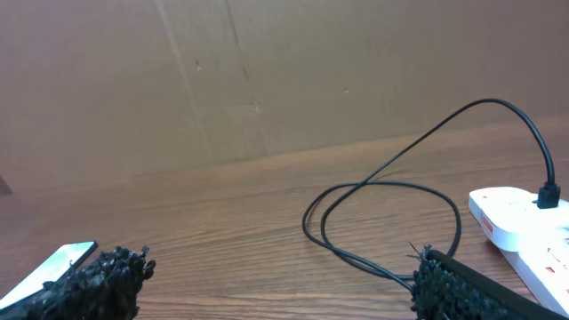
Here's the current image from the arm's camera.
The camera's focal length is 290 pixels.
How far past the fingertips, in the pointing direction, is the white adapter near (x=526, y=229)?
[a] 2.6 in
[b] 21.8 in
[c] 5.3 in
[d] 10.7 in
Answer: c
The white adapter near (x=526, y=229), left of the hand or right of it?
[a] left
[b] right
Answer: b
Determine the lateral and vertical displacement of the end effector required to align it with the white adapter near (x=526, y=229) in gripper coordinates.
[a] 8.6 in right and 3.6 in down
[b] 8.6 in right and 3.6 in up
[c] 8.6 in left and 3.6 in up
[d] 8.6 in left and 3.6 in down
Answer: a
